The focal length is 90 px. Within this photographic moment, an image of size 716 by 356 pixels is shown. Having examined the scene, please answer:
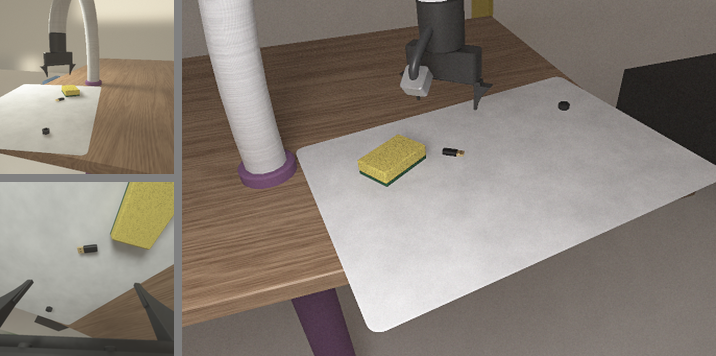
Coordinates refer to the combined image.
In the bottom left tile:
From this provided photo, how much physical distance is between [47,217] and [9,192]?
0.177 ft

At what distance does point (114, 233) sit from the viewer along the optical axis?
0.396 feet

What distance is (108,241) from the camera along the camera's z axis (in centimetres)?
15.4

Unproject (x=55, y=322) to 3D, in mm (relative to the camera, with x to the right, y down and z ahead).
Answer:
(-569, 1004, 1678)

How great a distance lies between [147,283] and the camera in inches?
8.11

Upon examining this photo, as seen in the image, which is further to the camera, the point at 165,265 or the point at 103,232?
the point at 165,265

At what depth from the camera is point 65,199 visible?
0.13 meters

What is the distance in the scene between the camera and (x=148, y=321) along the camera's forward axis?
0.32 metres

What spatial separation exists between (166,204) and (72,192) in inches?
4.64

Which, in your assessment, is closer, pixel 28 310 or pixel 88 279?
pixel 88 279

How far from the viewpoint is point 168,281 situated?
19.5 cm

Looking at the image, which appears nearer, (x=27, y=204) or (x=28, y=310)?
(x=27, y=204)

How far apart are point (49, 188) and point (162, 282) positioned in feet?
0.93

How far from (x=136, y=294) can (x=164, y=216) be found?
195 mm

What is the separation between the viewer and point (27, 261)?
0.656ft

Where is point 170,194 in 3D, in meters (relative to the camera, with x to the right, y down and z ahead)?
(0.093, -0.082, 0.089)

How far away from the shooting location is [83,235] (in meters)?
0.15

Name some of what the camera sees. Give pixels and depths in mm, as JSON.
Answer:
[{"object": "plug", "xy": [87, 248], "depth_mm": 158}, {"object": "nut", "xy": [49, 309], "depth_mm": 301}, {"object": "sponge", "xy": [147, 211], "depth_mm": 100}]
